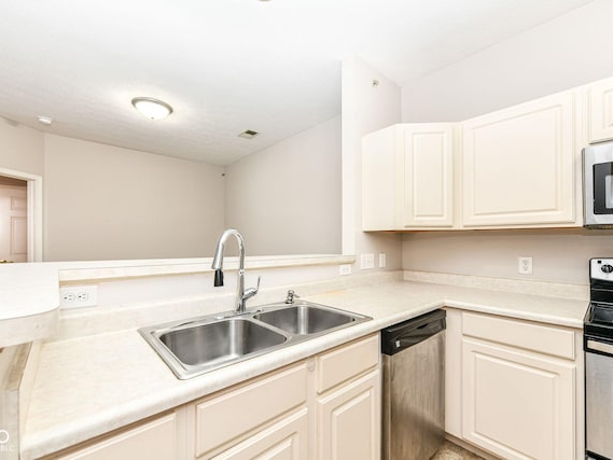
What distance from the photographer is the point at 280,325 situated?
1.52 m

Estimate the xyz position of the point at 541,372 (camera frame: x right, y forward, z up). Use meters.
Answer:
(1.11, 1.35, -0.67)

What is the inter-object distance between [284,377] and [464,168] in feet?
5.51

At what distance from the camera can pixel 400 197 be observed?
1.97m

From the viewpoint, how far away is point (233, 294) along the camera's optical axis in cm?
146

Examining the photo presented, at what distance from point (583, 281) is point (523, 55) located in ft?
5.01

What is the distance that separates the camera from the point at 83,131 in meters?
3.86

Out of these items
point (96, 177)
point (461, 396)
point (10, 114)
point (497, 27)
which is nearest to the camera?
point (461, 396)

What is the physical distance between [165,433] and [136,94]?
3114 mm

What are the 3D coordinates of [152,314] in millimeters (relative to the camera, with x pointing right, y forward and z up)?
(-652, 1222, -355)

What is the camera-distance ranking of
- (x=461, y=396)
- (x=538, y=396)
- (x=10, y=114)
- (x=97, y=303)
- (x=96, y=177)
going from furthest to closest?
(x=96, y=177)
(x=10, y=114)
(x=461, y=396)
(x=538, y=396)
(x=97, y=303)

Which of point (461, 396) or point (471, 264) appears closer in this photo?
point (461, 396)

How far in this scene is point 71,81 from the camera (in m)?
2.58

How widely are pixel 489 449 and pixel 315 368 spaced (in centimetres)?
123

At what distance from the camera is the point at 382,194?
2053mm

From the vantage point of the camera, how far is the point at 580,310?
1411 millimetres

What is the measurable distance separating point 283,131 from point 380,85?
5.47 feet

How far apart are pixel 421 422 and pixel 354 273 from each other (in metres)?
0.97

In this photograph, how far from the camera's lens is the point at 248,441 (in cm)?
87

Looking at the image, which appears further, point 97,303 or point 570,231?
point 570,231

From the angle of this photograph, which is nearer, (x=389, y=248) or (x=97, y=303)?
(x=97, y=303)

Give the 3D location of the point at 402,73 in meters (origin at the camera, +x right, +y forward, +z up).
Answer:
(0.81, 2.42, 1.32)

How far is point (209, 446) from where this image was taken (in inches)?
31.0
